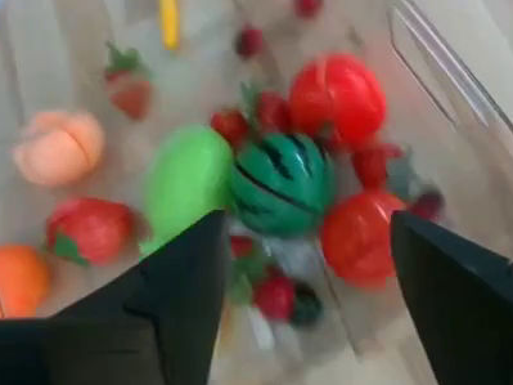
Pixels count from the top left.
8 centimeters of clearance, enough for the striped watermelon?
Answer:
Yes
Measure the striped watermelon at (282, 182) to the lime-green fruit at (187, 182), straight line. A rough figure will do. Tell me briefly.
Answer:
6 centimeters or so.
